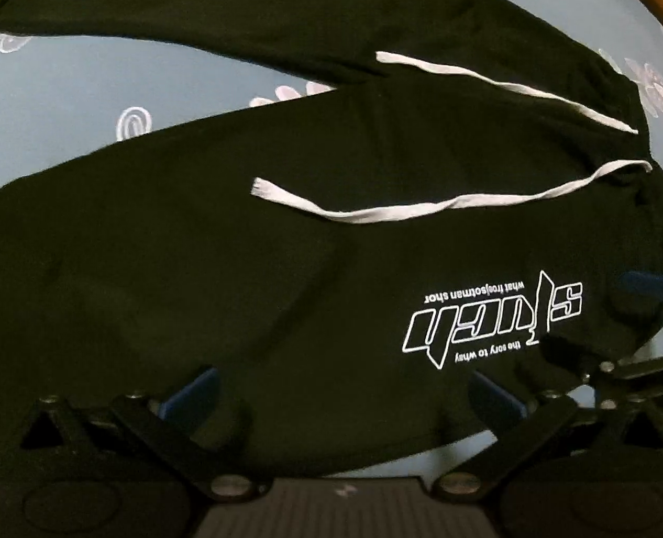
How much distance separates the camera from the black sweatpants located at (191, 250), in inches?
8.6 inches

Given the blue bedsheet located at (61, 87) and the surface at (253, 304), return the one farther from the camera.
the blue bedsheet located at (61, 87)

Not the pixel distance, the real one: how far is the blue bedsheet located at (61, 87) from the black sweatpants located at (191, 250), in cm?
22.4 centimetres

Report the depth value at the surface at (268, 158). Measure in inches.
9.7 inches

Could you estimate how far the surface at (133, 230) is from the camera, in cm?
21.8 centimetres

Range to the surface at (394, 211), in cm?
24.0 centimetres

